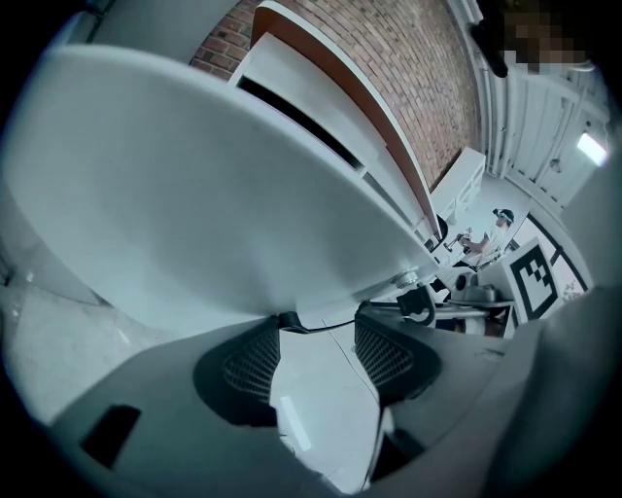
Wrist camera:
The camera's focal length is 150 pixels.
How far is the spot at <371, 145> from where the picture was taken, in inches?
11.1 in
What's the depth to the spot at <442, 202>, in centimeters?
124.9 cm
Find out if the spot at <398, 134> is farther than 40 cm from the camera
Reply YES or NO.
NO
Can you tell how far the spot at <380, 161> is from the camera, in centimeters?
33.2 cm
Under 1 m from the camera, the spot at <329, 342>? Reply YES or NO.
YES
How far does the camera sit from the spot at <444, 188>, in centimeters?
123.5 cm
